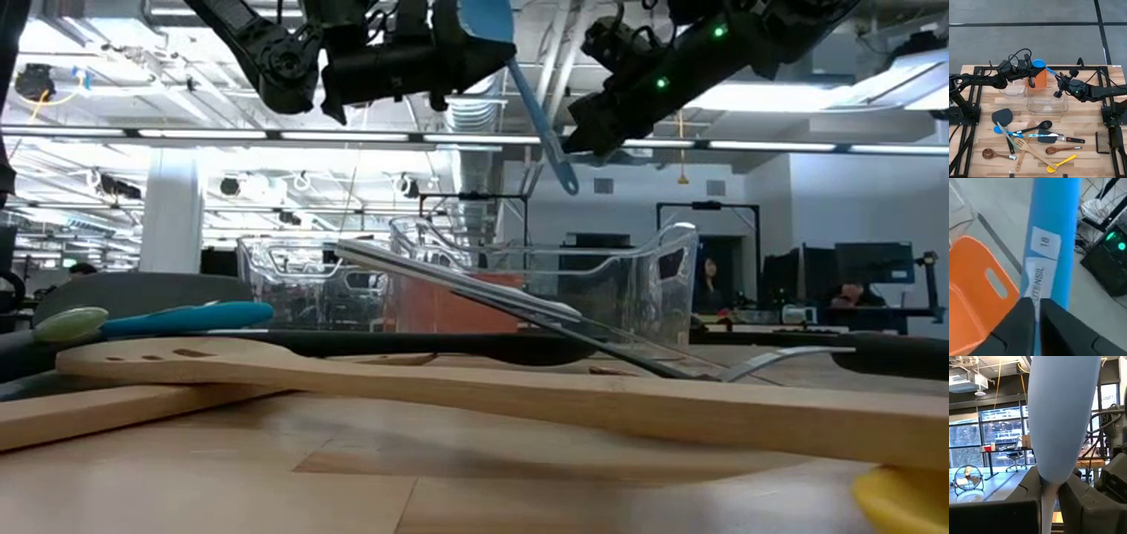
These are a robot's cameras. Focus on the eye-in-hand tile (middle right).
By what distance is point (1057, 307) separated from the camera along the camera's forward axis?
0.094 meters

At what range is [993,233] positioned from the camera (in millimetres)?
2358

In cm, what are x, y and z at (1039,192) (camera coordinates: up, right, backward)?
(2.3, 0.0, -9.2)

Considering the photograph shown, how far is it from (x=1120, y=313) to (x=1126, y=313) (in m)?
0.104

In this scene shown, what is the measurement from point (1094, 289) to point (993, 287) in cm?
243.4

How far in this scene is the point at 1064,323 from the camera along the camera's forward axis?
0.083 meters

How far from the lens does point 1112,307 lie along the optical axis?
2.687m

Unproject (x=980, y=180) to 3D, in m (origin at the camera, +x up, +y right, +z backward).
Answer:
(0.873, -0.585, -2.902)

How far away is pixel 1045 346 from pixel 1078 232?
3432mm

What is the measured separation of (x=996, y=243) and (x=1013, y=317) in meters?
2.215

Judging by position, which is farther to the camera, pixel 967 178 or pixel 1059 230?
pixel 967 178

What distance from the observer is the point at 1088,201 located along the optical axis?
367.2cm

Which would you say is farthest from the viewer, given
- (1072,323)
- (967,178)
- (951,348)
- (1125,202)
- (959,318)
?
(1125,202)

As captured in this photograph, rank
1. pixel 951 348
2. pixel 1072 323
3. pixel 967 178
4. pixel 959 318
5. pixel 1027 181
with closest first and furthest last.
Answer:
pixel 1072 323 < pixel 951 348 < pixel 959 318 < pixel 967 178 < pixel 1027 181

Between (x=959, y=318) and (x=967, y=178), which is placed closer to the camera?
(x=959, y=318)

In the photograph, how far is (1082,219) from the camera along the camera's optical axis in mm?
3593

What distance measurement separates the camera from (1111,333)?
2371mm

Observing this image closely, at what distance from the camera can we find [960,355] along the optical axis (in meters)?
0.259

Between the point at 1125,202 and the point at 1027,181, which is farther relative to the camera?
the point at 1027,181

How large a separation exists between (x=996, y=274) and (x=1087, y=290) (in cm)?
232.2

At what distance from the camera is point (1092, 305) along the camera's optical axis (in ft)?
8.223

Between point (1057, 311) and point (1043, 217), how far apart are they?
0.096 ft

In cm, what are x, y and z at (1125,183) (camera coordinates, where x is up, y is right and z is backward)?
(103.0, 107.4, -373.3)
